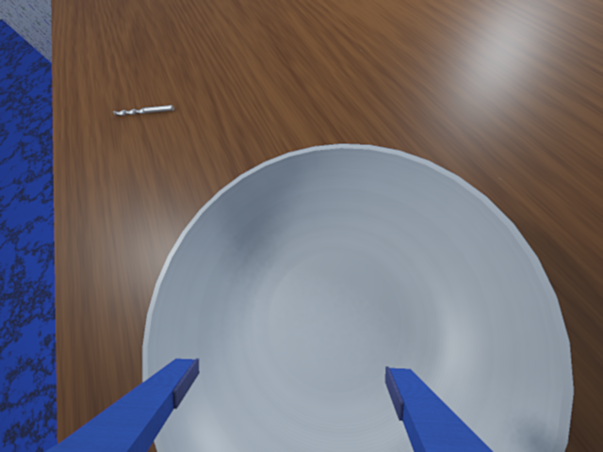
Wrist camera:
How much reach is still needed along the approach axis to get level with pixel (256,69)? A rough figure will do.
9 inches

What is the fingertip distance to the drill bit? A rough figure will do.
12 inches

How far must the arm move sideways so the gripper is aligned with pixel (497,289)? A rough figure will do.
Right by 4 inches

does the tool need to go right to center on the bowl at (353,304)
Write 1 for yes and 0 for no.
1

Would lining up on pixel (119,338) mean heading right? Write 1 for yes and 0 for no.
0

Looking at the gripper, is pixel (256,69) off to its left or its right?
Left

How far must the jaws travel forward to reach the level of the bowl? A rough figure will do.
3 inches

